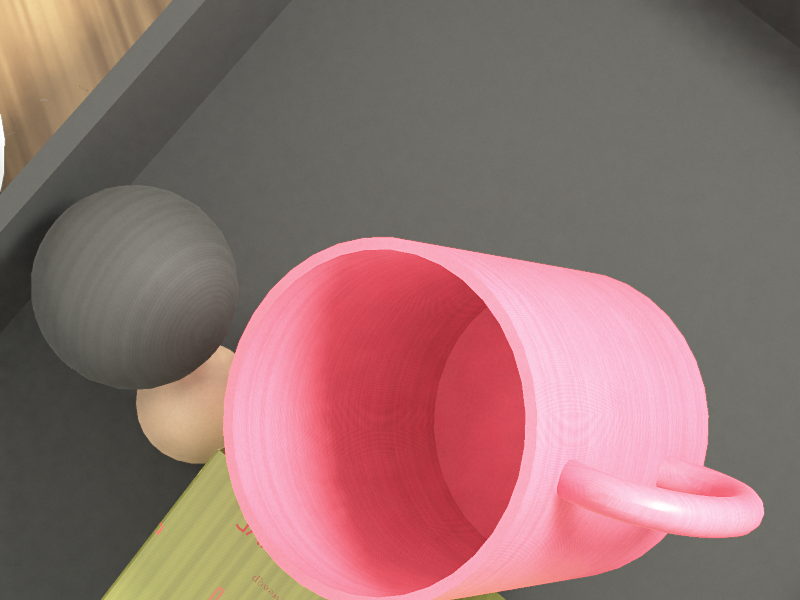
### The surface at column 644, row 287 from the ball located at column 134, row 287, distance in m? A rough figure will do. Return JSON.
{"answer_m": 0.18}

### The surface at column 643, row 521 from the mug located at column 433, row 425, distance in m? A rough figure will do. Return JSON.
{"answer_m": 0.14}

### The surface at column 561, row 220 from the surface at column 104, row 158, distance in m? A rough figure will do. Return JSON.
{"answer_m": 0.16}

